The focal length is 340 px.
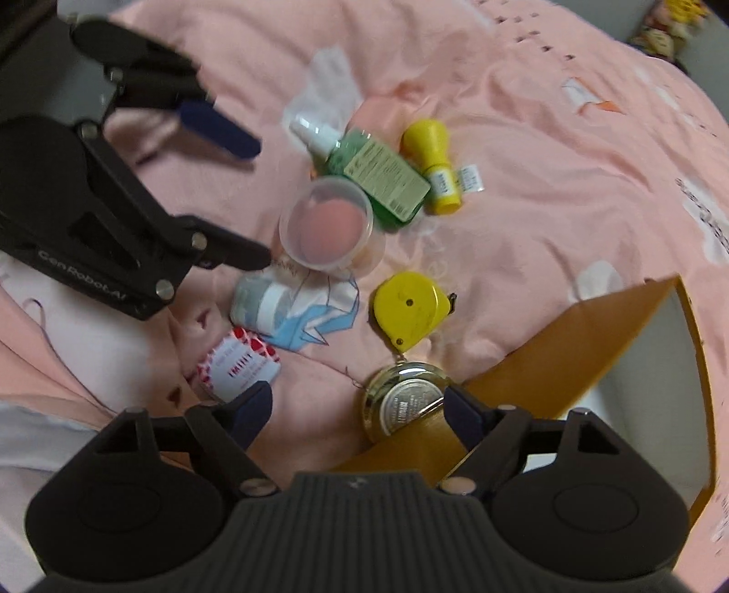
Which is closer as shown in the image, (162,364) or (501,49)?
(162,364)

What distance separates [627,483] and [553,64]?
50.4 cm

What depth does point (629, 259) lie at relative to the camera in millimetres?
239

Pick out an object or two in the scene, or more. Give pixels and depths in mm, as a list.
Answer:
- gold tin (406, 401): 230 mm

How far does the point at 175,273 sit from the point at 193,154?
0.118 metres

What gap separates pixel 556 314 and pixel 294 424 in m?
0.223

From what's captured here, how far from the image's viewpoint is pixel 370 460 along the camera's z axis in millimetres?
200

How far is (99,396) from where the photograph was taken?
0.143 m

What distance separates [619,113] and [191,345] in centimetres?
57.7

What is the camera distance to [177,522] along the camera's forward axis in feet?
0.131

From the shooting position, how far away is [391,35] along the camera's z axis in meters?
0.226

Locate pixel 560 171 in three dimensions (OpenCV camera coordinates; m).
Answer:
(0.189, -0.127, 0.259)

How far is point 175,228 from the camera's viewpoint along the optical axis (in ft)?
0.345

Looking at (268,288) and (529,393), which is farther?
(268,288)

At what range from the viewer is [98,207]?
7.9 cm

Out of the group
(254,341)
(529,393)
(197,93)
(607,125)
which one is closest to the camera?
(197,93)

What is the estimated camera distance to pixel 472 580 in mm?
31

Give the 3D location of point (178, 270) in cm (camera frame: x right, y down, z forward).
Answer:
(-6.2, -1.3, 10.7)
